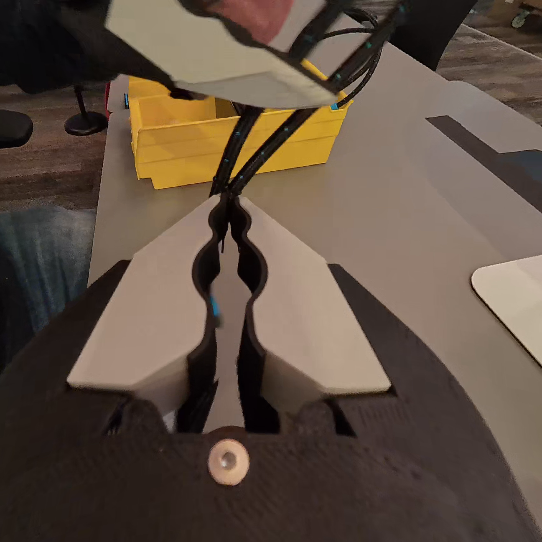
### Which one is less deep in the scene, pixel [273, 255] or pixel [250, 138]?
pixel [273, 255]

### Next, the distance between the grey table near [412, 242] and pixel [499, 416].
~0.191 m

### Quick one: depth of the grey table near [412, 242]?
~0.431 m

